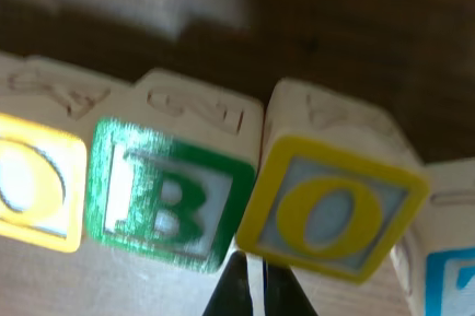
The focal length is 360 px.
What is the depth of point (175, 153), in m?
0.06
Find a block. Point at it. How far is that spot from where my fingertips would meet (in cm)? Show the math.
Where the fingertips would meet: at (246, 280), depth ≈ 9.5 cm
Block: at (339, 196), depth ≈ 6.5 cm
Forward = object depth − fingertip depth = 6.5 − 9.5 = -3.0 cm
Right of the fingertips ≈ 1.7 cm
Down from the fingertips ≈ -2.6 cm
Total distance = √(forward² + right² + down²) = √((-3.0)² + 1.7² + (-2.6)²) = 4.3 cm
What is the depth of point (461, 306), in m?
0.08
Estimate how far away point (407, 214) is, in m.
0.07
